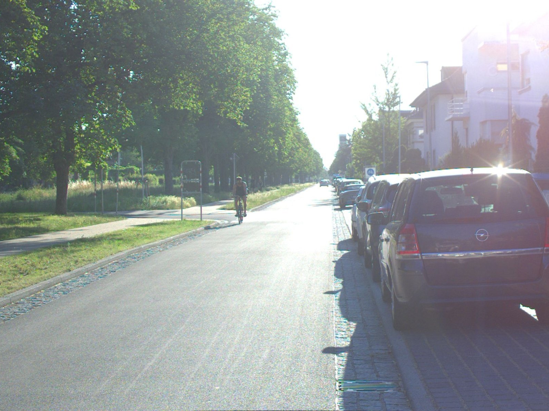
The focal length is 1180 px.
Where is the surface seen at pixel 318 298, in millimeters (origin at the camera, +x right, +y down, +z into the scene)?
(587, 1237, 15703)

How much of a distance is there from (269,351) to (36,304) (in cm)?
583

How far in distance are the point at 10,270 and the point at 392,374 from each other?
11406 mm

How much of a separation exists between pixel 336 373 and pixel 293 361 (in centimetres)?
73

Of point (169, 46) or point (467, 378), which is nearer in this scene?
point (467, 378)

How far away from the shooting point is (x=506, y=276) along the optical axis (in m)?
11.3

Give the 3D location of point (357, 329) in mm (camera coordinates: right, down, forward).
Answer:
(883, 1320, 12567)

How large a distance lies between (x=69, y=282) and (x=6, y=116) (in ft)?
49.1

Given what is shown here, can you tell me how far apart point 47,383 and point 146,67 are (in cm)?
3211

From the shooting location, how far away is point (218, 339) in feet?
38.5

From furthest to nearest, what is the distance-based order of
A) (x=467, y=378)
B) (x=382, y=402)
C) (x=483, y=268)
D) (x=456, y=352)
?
(x=483, y=268) > (x=456, y=352) > (x=467, y=378) > (x=382, y=402)

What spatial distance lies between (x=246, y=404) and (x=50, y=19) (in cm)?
2399

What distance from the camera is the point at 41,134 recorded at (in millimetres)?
40067

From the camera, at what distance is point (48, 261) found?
22086mm

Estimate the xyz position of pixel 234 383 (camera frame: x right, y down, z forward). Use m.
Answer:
(-0.31, 1.39, 9.22)

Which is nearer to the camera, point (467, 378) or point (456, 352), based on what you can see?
point (467, 378)

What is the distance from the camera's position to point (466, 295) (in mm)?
11311

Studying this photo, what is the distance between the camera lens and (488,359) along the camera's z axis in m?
10.2

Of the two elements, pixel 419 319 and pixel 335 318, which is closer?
pixel 419 319

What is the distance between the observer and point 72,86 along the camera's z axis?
40383mm

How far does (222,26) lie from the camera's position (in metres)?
41.4

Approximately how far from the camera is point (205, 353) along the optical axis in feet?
35.3

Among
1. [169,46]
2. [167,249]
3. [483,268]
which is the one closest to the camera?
[483,268]
